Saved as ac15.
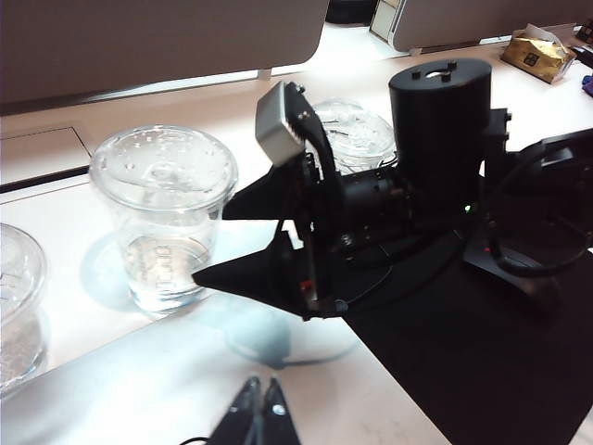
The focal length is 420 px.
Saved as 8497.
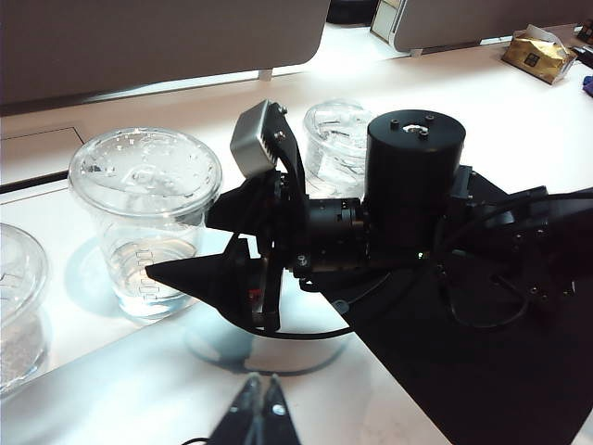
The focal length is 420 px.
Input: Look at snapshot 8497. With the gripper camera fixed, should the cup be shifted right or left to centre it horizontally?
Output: right
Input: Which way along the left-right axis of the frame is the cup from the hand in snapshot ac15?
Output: left
